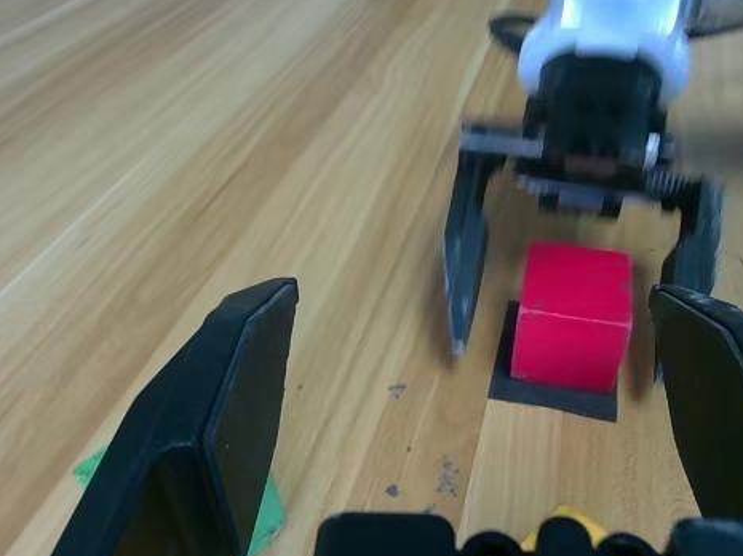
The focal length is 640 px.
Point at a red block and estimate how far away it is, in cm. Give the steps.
Location: (572, 329)
Edge pixels: (564, 386), (586, 248)
Size in the image = √((586 − 564)² + (386 − 248)²) = 140 px
Actual size ≈ 5.3 cm
Depth = focal length × actual size ÷ size in the image = 640 × 5.3 ÷ 140 = 24.2 cm
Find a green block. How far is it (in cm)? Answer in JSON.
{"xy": [267, 536], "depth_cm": 19.7}
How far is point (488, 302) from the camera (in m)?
0.28
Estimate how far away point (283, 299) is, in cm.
11.2
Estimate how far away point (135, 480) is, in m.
0.07
